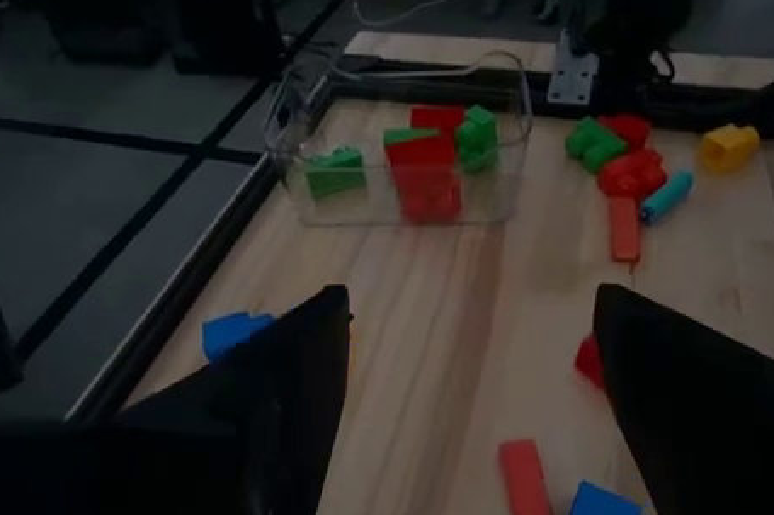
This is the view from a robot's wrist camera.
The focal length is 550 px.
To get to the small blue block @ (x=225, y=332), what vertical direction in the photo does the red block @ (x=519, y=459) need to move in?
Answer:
up
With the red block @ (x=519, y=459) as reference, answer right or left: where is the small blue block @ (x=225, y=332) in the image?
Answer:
left
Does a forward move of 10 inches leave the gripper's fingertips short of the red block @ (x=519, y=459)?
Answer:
no
